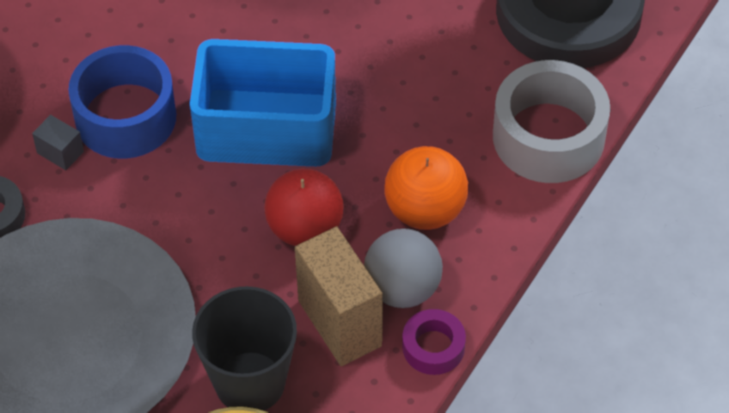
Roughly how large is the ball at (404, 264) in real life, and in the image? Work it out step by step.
Actual span ≈ 6.5 cm
Edges: (387, 232), (423, 300)
Span in the image = √((423 - 387)² + (300 - 232)²) = 77 px
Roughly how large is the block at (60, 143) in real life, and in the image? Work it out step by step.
Actual span ≈ 4.4 cm
Edges: (36, 129), (79, 155)
Span in the image = √((79 - 36)² + (155 - 129)²) = 50 px
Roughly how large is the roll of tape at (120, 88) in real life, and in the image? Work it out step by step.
Actual span ≈ 10.3 cm
Edges: (112, 47), (134, 156)
Span in the image = √((134 - 112)² + (156 - 47)²) = 111 px
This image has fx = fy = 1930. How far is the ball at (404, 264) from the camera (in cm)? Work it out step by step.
Distance = focal length × actual span / span in the image = 1930 × 6.5 / 77 = 162.9 cm
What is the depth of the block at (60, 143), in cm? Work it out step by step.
Distance = focal length × actual span / span in the image = 1930 × 4.4 / 50 = 169.8 cm
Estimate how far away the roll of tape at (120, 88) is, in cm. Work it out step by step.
Distance = focal length × actual span / span in the image = 1930 × 10.3 / 111 = 179.1 cm
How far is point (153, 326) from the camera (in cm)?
163.7
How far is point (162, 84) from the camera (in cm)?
175.4
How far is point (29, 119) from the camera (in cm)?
177.0
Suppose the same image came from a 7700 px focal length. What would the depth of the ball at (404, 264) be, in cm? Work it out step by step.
Distance = focal length × actual span / span in the image = 7700 × 6.5 / 77 = 650.0 cm
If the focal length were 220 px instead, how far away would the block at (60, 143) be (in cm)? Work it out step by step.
Distance = focal length × actual span / span in the image = 220 × 4.4 / 50 = 19.4 cm
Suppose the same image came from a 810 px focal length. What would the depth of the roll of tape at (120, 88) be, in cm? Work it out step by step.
Distance = focal length × actual span / span in the image = 810 × 10.3 / 111 = 75.2 cm
